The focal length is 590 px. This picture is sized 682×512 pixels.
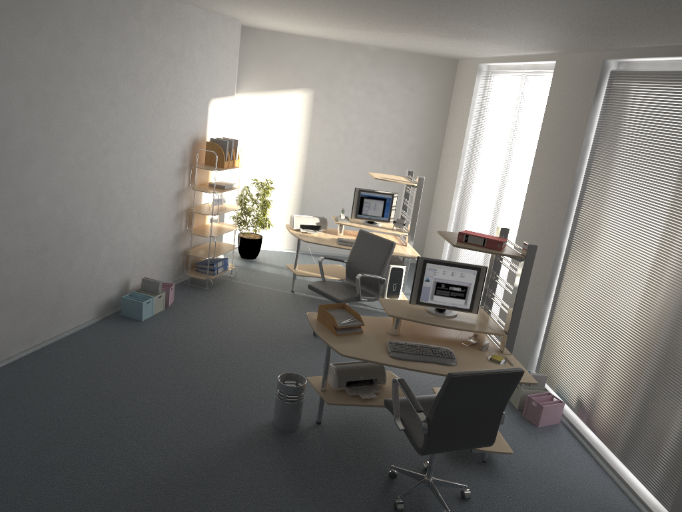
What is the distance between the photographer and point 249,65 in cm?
786

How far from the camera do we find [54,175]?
472cm

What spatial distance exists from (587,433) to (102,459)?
362 cm

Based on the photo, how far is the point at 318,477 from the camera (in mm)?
3820

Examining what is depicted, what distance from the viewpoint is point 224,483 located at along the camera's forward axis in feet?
12.0

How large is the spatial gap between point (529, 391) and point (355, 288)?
193 cm

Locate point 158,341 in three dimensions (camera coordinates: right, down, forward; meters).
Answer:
(-1.66, 0.77, 5.36)

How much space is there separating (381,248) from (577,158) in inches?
77.1

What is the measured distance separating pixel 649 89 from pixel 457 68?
4.16 metres

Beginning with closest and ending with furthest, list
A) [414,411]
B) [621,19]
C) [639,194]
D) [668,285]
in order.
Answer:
1. [621,19]
2. [414,411]
3. [668,285]
4. [639,194]

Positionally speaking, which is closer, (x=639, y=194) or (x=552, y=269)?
(x=639, y=194)

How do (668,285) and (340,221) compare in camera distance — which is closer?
(668,285)

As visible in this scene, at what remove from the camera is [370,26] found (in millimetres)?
5492

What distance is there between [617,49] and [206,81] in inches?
163

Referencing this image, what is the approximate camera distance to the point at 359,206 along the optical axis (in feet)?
22.9

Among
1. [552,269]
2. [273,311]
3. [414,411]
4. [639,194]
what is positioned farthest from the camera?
[273,311]

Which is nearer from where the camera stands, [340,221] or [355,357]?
[355,357]

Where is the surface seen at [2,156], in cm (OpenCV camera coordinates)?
(-242, -71, 422)

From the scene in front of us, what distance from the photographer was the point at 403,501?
371 centimetres

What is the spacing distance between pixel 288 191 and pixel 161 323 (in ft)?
10.8

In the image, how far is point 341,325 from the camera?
166 inches

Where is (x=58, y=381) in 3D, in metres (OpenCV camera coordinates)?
(-2.15, 0.95, 4.50)

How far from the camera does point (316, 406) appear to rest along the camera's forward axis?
4.65 m
